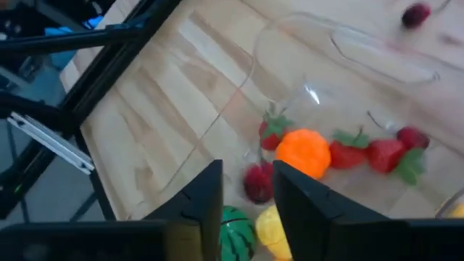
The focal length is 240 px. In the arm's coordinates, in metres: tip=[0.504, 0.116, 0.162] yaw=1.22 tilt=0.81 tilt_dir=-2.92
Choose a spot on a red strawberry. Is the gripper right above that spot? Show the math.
Red strawberry: at (386, 151)
Where the gripper would land: (319, 187)
Error right in the image ≈ 0.063 m
Error up in the image ≈ 0.026 m
Image right, in the arm's axes = (cos(yaw), sin(yaw)) = (cos(1.22), sin(1.22)) = (0.344, 0.939)
Image up, in the arm's axes = (-sin(yaw), cos(yaw)) = (-0.939, 0.344)
Move = error right × image right + error up × image up = 0.063 × (0.344, 0.939) + 0.026 × (-0.939, 0.344) = (-0.003, 0.068) m
New position = tip + move = (0.504, 0.116) + (-0.003, 0.068) = (0.501, 0.184) m
Length of the move = √((-0.003)² + 0.068²) = 0.068 m
Lined up (within 0.02 m)? 0.068 ≥ 0.02, so no
